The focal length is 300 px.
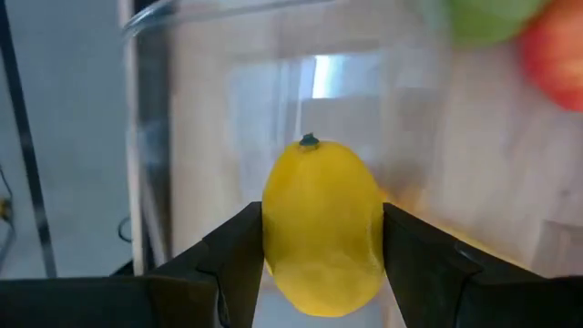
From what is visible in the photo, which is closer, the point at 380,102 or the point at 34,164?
the point at 380,102

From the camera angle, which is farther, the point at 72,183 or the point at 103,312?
the point at 72,183

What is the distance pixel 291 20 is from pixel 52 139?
5.321 feet

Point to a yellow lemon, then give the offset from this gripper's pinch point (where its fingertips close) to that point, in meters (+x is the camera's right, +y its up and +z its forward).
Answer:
[323,223], offset (-0.001, 0.002, -0.020)

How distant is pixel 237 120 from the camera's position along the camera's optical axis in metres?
0.254

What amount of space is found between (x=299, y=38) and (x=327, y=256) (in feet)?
0.606

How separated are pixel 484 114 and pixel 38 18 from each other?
1.671 metres

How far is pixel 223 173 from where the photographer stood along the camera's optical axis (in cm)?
27.1

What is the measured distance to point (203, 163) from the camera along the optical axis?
272 millimetres

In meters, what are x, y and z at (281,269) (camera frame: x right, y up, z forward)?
(-0.004, -0.033, 0.095)

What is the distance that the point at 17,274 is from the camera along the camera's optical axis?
1.690 metres

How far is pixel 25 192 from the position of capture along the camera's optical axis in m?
1.504

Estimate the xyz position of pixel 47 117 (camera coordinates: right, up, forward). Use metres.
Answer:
(-1.137, 0.234, 1.347)

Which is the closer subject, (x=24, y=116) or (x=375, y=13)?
(x=375, y=13)

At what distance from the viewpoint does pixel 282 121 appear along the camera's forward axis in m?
0.246

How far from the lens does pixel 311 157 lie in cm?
9.7

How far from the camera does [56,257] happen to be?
1.589 metres

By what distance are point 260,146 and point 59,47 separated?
4.784ft
